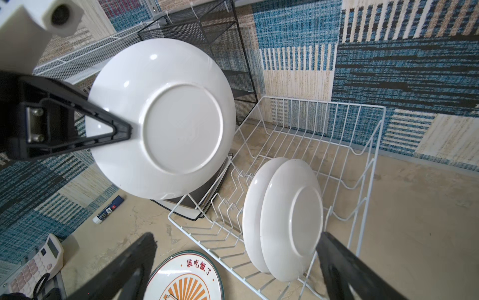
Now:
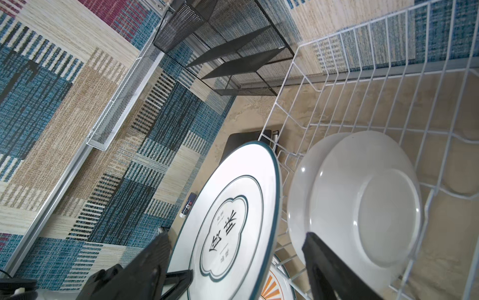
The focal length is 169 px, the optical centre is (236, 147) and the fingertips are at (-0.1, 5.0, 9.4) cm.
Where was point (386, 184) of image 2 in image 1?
[309, 195]
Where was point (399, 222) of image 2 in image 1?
[312, 225]
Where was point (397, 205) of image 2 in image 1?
[312, 212]
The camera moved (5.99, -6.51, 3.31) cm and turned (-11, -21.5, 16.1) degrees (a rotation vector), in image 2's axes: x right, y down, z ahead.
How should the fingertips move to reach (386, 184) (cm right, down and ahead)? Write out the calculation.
Match in image 1: (309, 195)
Lens distortion: small
Corrected for the turn = (309, 195) rotated by (11, 21.5, -16.1) degrees = (410, 132)
Shift in y = 132 − 184 = -52 px
Pixels from centre = 132 − 147 = -15 px
Depth = (focal length × move down − pixels from centre × move ahead) ÷ shift = (169 × (-6.51) − (-15) × 3.31) ÷ (-52) = (-1100.19 − (-49.65)) ÷ (-52) = -1050.54 ÷ (-52) = 20.2 cm
Right of the camera ≈ 18.0 cm
Down from the camera ≈ 4.1 cm
From the fingertips = (right, down, depth) − fingertips = (18.0, 4.1, 20.2) − (-0.1, 5.0, 9.4) = (18.1, -0.9, 10.8) cm
Would closing now pinch that exact spot? no
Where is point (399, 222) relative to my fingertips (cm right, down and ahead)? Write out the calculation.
Match in image 1: (312, 225)
Lens distortion: small
Corrected for the turn = (312, 225) rotated by (11, 21.5, -16.1) degrees = (421, 167)
Shift in y = 167 − 222 = -55 px
Pixels from centre = 167 − 147 = 20 px
Depth = (focal length × move down − pixels from centre × move ahead) ÷ shift = (169 × (-6.51) − 20 × 3.31) ÷ (-55) = (-1100.19 − 66.2) ÷ (-55) = -1166.39 ÷ (-55) = 21.2 cm
Right of the camera ≈ 20.5 cm
Down from the camera ≈ 8.8 cm
From the fingertips = (right, down, depth) − fingertips = (20.5, 8.8, 21.2) − (-0.1, 5.0, 9.4) = (20.6, 3.8, 11.8) cm
Would closing now pinch that exact spot? no
